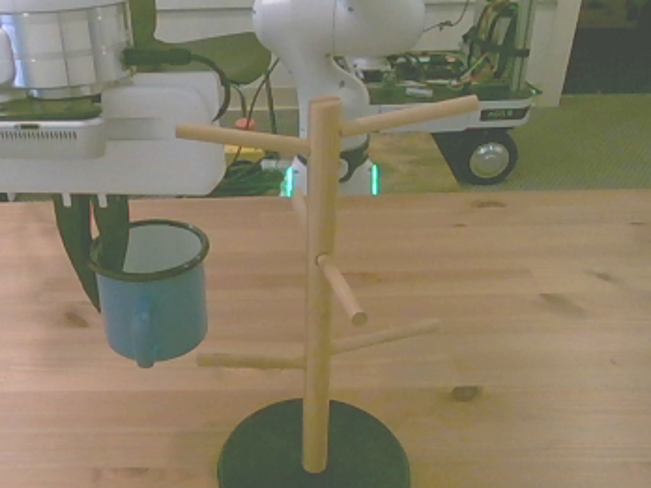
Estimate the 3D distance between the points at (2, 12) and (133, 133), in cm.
10.9
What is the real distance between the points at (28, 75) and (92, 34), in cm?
4.8
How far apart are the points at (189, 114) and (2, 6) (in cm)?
13.1
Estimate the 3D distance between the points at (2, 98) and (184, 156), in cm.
12.6
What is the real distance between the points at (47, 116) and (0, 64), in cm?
4.8
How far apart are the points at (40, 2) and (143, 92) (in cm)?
8.1
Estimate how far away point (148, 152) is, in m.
0.48
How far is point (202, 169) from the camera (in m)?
0.48
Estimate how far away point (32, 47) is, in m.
0.44
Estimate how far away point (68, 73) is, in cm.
45.1
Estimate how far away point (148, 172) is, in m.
0.49
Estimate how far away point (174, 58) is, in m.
0.47
